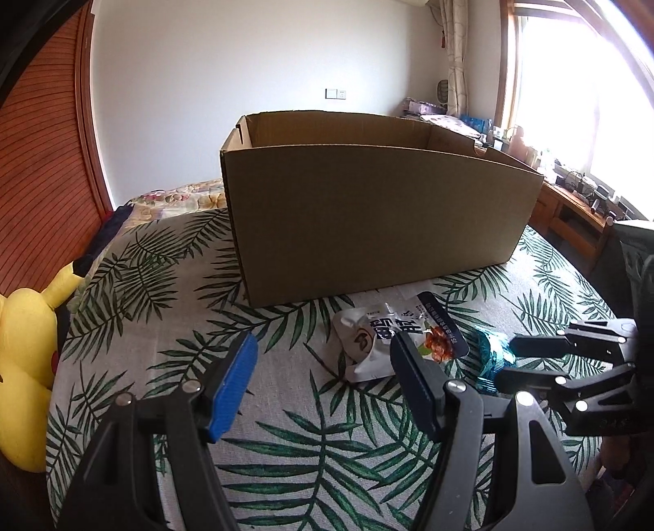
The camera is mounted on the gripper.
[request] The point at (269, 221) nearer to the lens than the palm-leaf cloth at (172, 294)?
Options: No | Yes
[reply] Yes
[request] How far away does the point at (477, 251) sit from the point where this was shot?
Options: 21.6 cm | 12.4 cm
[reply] 21.6 cm
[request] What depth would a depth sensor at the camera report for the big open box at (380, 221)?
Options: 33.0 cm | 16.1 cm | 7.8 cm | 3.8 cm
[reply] 16.1 cm
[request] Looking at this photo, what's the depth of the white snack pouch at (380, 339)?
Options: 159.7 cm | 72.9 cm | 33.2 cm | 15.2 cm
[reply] 15.2 cm
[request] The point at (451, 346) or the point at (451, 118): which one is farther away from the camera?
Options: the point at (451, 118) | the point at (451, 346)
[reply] the point at (451, 118)
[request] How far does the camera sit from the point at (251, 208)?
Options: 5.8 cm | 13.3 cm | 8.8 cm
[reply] 13.3 cm
